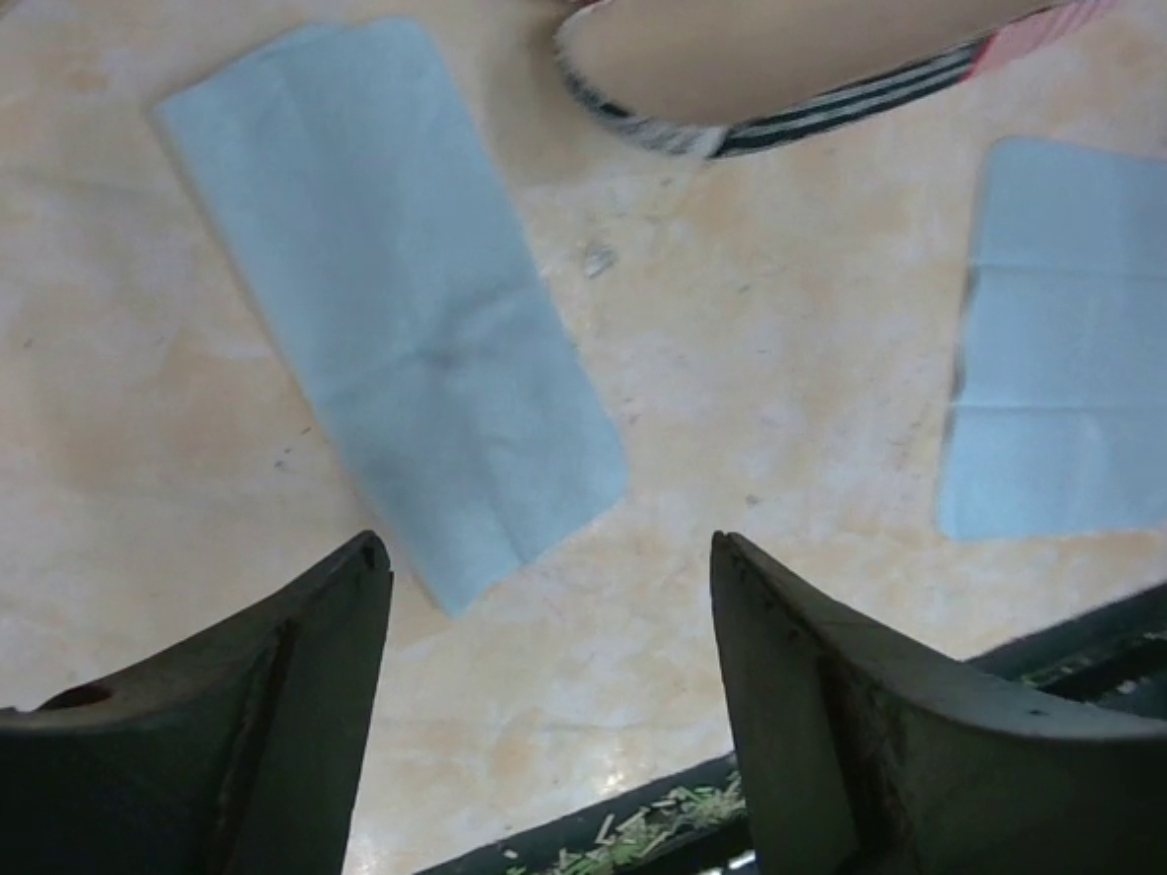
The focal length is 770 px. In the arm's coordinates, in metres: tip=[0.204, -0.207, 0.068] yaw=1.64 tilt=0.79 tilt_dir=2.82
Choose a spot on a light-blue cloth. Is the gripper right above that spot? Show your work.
Light-blue cloth: at (332, 156)
Where the gripper would land: (472, 494)
Gap right in the picture ≈ -0.033 m
Gap up in the picture ≈ 0.083 m
Picture right, in the arm's axes = (cos(yaw), sin(yaw)) = (cos(1.64), sin(1.64)) = (-0.069, 0.998)
Picture up, in the arm's axes = (-sin(yaw), cos(yaw)) = (-0.998, -0.069)
Move = gap right × picture right + gap up × picture up = -0.033 × (-0.069, 0.998) + 0.083 × (-0.998, -0.069) = (-0.081, -0.039) m
New position = tip + move = (0.204, -0.207) + (-0.081, -0.039) = (0.123, -0.246) m
Distance to move = √((-0.081)² + (-0.039)²) = 0.090 m
Lined up (within 0.02 m)? 0.090 ≥ 0.02, so no
